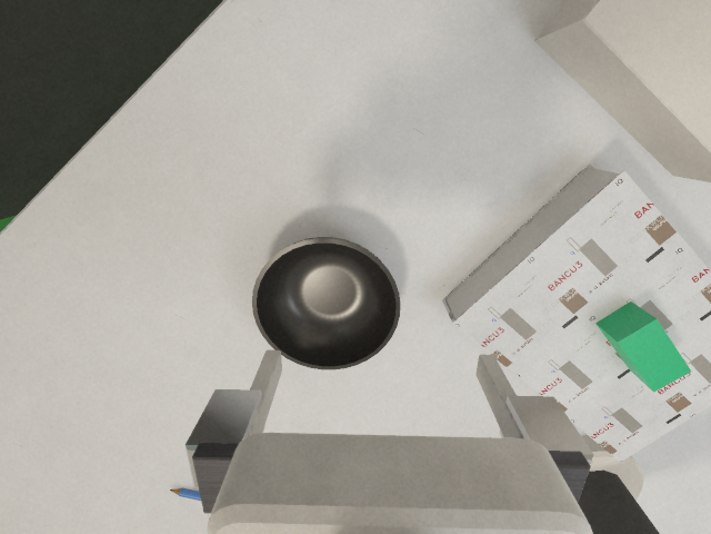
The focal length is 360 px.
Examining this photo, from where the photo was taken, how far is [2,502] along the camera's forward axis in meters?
0.364

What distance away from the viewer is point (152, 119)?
228mm

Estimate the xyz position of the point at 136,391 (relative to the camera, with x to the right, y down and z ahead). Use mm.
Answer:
(-187, 105, 309)

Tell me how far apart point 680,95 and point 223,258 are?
0.911ft

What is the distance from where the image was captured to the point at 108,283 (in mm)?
271

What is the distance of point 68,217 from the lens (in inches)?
9.94

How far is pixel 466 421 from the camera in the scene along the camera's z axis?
0.318 meters

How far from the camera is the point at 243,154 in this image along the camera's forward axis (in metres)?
0.235

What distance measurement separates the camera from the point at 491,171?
23.8 centimetres

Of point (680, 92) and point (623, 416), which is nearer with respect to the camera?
point (680, 92)

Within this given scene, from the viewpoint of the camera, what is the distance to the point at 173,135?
0.231 m

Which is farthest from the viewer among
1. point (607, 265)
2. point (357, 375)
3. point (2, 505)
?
point (2, 505)

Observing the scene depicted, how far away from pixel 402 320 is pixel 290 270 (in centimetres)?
9.4

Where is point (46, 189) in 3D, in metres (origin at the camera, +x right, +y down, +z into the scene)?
(-0.209, -0.052, 0.245)

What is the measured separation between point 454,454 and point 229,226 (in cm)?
21.2

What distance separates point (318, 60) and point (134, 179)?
0.469 ft

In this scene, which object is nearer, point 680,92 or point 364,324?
point 680,92

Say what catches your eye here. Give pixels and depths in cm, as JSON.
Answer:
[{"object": "box", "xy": [643, 71], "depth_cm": 17.2}, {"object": "block", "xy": [643, 346], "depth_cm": 22.1}, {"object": "book", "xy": [578, 287], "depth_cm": 23.1}, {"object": "bowl", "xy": [326, 303], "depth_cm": 27.1}]
